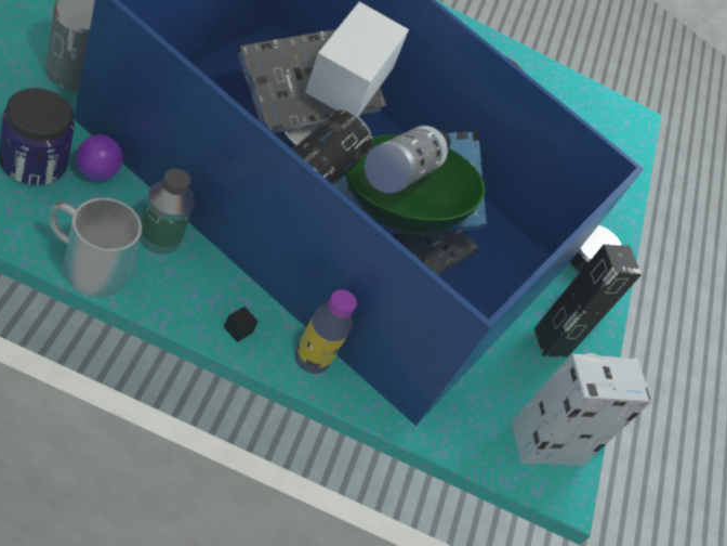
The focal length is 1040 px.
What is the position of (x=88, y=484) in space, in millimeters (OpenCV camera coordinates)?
(-243, 187, 928)

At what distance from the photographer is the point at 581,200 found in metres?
1.439

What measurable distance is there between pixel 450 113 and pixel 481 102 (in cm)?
6.0

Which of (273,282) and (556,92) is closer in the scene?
(273,282)

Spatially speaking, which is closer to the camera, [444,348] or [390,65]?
[444,348]

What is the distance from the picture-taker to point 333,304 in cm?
117.7

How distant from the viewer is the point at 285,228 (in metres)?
1.228

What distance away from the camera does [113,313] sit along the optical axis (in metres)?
1.226

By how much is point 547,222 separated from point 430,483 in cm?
98.2

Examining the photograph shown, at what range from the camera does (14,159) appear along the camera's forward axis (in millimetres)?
1257

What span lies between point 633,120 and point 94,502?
1209 mm

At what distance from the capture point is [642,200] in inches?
66.01

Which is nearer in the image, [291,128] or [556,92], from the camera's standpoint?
[291,128]

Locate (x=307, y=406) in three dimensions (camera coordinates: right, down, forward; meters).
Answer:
(-0.066, 0.159, 1.242)

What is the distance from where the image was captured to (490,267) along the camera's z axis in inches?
57.80

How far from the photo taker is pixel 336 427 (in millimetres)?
1254

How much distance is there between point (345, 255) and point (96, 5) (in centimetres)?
41.6
